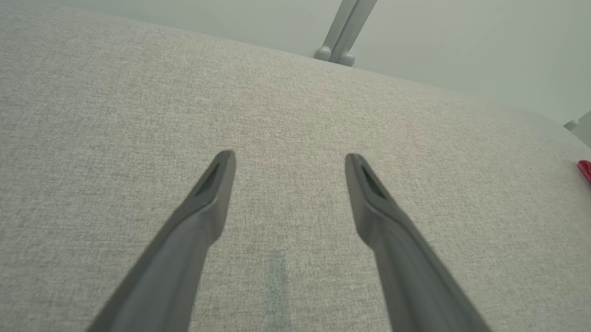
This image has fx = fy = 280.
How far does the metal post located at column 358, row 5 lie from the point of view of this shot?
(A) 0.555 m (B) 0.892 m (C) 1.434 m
(A) 0.555 m
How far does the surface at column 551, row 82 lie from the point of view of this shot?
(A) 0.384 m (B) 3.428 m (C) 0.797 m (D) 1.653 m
(C) 0.797 m
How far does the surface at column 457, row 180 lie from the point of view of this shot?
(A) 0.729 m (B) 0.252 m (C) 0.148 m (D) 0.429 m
(B) 0.252 m
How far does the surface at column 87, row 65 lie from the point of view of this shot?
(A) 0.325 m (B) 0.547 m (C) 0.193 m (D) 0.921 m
(C) 0.193 m
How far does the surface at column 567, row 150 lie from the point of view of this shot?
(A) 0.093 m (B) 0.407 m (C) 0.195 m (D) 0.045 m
(B) 0.407 m
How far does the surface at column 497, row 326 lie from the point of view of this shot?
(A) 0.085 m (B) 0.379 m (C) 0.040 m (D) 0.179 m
(D) 0.179 m
